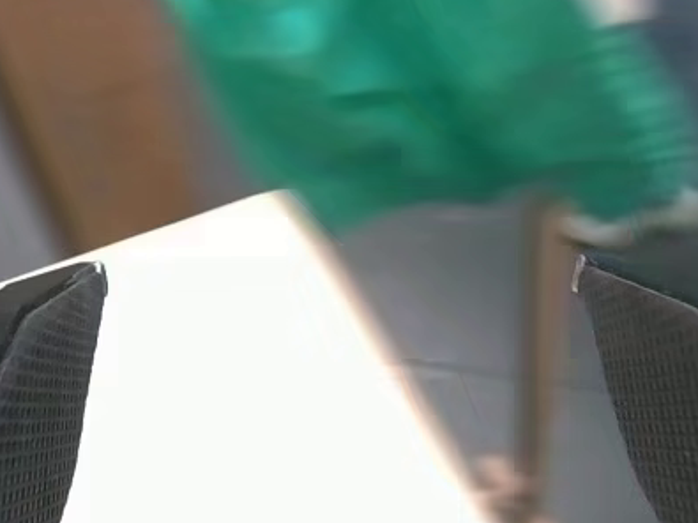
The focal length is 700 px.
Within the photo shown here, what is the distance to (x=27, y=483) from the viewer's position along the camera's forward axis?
2.88 inches

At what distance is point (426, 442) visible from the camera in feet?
1.050

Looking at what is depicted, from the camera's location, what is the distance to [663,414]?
0.292 feet

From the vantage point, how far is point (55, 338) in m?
0.083

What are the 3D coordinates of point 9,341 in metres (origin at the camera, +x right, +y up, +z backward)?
(-0.036, -0.009, -0.072)

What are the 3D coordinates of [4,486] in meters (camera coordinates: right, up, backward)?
(-0.034, -0.023, -0.068)

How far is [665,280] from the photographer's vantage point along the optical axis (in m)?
0.090

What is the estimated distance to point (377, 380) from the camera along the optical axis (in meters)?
0.351

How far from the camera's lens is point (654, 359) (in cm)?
9.0

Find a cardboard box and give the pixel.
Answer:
(23, 4)

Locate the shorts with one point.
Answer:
(410, 22)

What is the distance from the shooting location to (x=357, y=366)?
0.359 meters

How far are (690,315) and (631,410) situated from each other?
0.020 m
